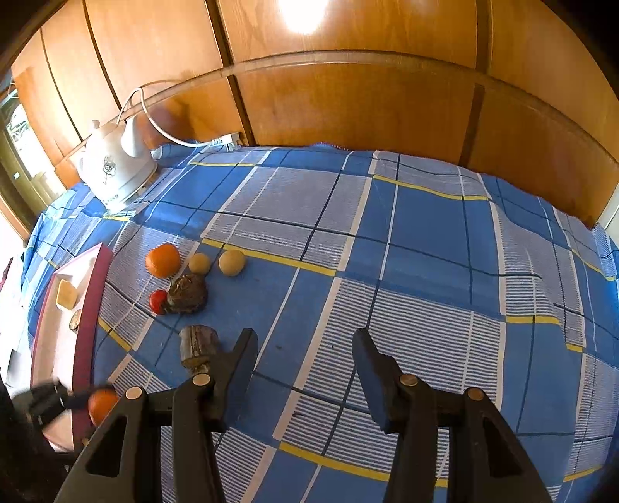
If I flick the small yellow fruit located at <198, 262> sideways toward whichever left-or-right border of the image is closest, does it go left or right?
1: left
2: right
1

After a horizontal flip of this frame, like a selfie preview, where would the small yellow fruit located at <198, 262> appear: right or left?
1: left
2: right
2

